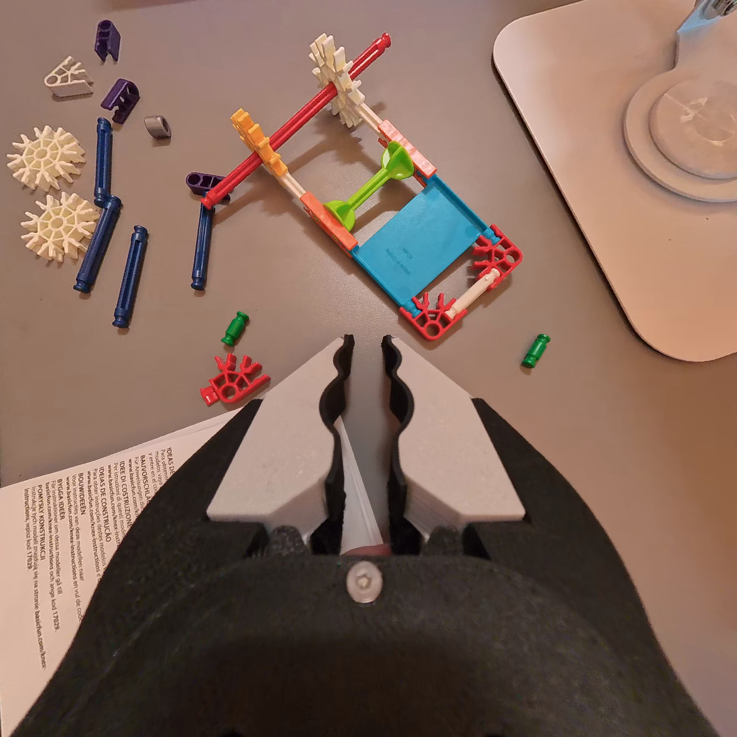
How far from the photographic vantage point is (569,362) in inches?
6.00

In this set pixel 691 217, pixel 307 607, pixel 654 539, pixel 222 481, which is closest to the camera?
pixel 307 607

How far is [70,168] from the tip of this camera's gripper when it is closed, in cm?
19.3

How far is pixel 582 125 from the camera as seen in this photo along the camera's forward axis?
0.576ft

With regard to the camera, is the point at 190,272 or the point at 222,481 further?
the point at 190,272

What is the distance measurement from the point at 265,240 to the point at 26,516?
0.158 m

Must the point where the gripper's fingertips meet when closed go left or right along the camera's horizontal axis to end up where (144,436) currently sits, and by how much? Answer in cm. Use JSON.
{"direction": "left", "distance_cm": 10.7}

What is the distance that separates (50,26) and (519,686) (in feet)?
1.228

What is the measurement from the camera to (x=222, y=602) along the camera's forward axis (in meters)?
0.047

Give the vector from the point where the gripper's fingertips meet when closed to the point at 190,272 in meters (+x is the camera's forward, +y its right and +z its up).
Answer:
(0.011, -0.095, 0.036)

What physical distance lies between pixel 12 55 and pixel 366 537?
351 mm

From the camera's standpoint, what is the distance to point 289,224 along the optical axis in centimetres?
16.9

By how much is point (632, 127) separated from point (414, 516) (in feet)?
0.769

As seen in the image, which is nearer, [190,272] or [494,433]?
[494,433]

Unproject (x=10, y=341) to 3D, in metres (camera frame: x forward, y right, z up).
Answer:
(0.156, -0.181, 0.014)

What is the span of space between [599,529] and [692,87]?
252 millimetres

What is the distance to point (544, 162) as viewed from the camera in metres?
0.175

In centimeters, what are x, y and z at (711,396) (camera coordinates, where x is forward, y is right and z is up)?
(14.8, 16.4, -1.4)

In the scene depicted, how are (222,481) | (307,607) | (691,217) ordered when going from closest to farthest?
(307,607) < (222,481) < (691,217)

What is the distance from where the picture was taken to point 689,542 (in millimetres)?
136

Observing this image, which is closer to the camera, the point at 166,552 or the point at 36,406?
the point at 166,552

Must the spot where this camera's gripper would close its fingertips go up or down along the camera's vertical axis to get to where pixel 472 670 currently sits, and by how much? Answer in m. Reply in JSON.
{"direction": "down", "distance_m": 0.055}

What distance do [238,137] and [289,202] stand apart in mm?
53

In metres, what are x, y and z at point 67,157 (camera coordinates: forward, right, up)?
(0.174, -0.169, 0.118)

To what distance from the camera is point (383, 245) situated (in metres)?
0.159

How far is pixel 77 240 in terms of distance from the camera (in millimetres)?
166

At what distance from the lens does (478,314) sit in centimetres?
15.8
